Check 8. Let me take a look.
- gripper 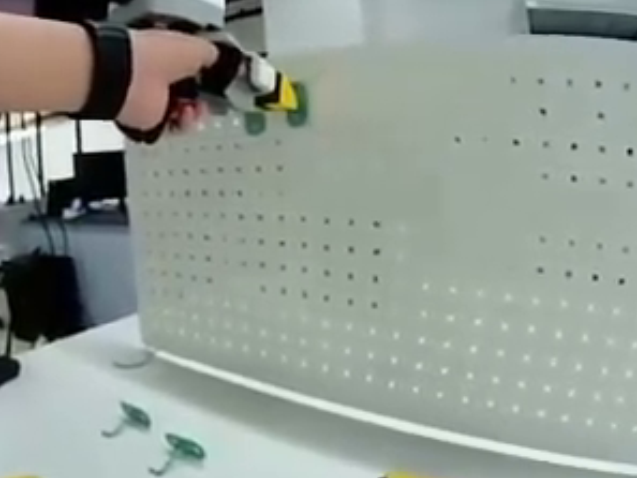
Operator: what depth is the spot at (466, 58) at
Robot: 353 mm.
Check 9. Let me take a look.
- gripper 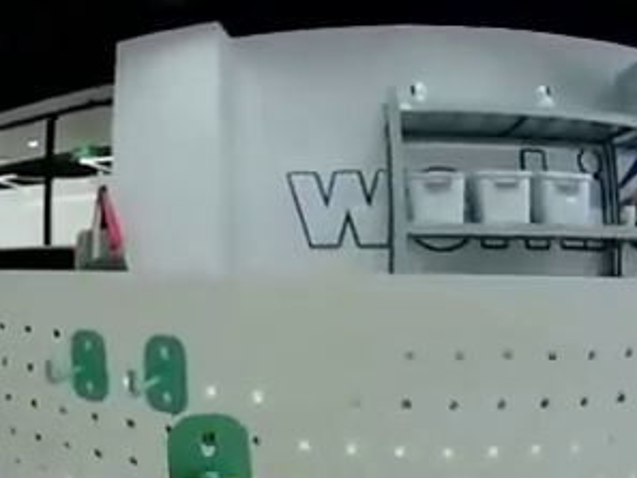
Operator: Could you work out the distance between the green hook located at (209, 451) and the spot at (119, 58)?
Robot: 3008 mm.
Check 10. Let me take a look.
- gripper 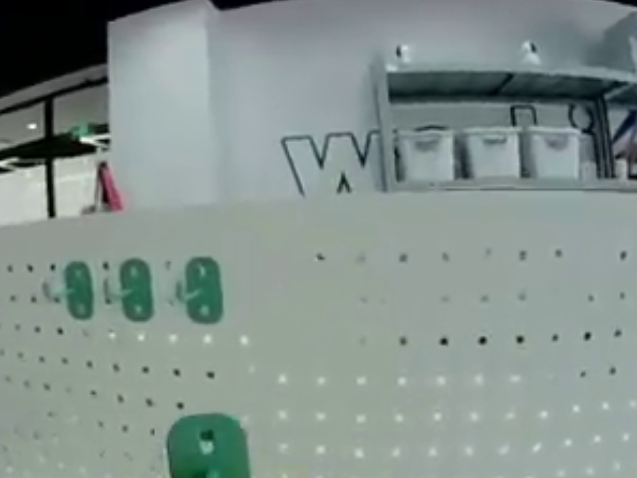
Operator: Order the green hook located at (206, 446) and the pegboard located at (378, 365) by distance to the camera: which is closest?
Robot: The green hook.
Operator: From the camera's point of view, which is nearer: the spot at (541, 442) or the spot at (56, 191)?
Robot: The spot at (541, 442).
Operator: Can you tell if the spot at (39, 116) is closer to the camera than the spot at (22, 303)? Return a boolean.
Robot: False
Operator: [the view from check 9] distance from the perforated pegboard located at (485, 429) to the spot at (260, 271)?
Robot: 2550 mm.
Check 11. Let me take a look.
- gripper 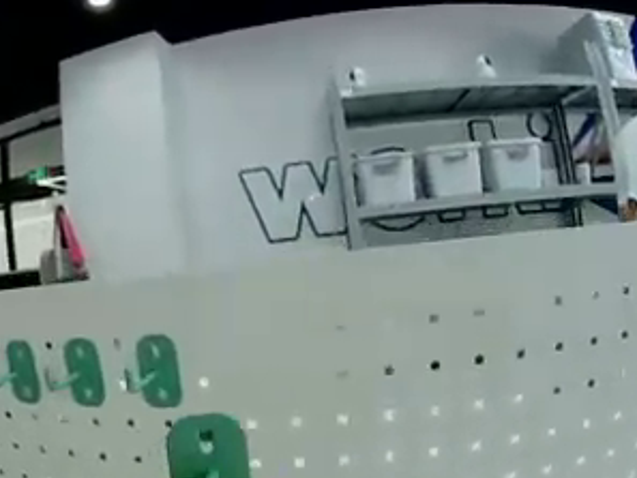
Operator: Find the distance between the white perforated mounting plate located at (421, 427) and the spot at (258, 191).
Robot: 2516 mm.
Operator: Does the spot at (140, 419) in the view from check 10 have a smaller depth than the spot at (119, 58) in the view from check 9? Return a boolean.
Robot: True
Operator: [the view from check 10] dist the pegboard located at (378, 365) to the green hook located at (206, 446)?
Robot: 170 mm.
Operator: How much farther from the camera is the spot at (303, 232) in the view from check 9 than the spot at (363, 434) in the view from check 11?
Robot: 2447 mm.
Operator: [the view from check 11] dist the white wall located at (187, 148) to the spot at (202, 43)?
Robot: 733 mm.
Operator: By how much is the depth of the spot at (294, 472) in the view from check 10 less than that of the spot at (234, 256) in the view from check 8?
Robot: 212 mm.
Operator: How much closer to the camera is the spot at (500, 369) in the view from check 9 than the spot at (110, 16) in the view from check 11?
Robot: 2496 mm.
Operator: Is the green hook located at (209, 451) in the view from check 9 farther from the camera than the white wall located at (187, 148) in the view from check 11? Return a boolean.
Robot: False
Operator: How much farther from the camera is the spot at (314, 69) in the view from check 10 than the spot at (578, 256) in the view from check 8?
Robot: 2350 mm.
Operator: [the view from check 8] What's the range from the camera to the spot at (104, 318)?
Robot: 2354 mm.
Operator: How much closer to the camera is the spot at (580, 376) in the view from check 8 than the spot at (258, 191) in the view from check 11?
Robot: 2342 mm.
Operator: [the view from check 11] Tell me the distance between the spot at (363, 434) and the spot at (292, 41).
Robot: 2809 mm.
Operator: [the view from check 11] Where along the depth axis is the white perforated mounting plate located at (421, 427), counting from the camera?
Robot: 234 mm.
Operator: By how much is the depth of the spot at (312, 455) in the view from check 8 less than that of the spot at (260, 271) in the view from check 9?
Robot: 2330 mm.
